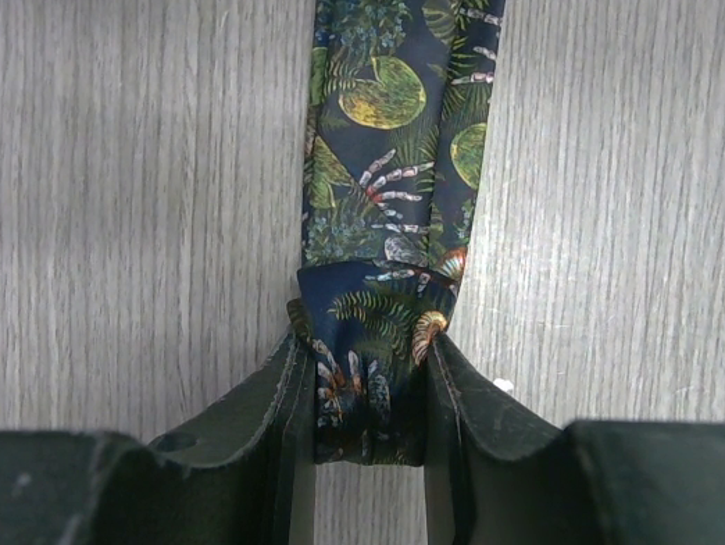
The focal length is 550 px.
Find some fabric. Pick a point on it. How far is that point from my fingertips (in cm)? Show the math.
Where the fingertips would meet: pixel (370, 339), depth: about 14.9 cm
Fabric: pixel (407, 20), depth: about 14.3 cm
Forward = object depth - fingertip depth = 14.3 - 14.9 = -0.6 cm
Right of the fingertips: about 1.0 cm
Down from the fingertips: about -8.5 cm
Straight-line distance = sqrt(forward^2 + right^2 + down^2) = sqrt((-0.6)^2 + 1.0^2 + (-8.5)^2) = 8.6 cm
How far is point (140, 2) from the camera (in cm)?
14.4
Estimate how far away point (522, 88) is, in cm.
15.4
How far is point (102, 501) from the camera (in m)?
0.033
